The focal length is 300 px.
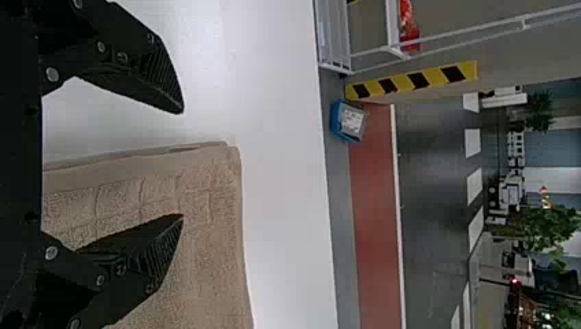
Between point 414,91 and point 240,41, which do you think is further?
point 414,91

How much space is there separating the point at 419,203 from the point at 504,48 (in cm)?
218.6

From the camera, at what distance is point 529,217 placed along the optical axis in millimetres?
7254

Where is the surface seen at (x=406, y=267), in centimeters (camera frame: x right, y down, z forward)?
(116.0, 105.2, 296.5)

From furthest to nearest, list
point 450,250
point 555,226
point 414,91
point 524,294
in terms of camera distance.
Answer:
1. point 524,294
2. point 555,226
3. point 450,250
4. point 414,91

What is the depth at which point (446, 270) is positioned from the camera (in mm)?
4175

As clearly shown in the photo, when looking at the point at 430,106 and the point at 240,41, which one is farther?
the point at 430,106

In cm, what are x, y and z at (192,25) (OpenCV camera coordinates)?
(-8.7, -12.2, 26.0)

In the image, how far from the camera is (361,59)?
1.930 m

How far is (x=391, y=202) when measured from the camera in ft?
8.857

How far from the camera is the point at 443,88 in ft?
6.041

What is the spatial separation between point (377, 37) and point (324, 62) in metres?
0.430

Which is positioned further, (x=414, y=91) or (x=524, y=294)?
(x=524, y=294)

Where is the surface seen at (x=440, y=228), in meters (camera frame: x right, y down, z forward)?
(2.041, 0.886, 4.020)

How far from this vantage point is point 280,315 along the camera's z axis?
33.6cm

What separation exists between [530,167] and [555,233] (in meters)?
5.670

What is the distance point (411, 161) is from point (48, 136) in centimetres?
332.8

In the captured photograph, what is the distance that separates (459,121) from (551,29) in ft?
13.754

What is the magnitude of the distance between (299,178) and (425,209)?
3550 millimetres

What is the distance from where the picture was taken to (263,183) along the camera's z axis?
1.060ft

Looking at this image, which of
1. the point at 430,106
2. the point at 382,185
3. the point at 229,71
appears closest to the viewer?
the point at 229,71

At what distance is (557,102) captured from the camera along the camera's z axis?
34.475ft

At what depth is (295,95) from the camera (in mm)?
365
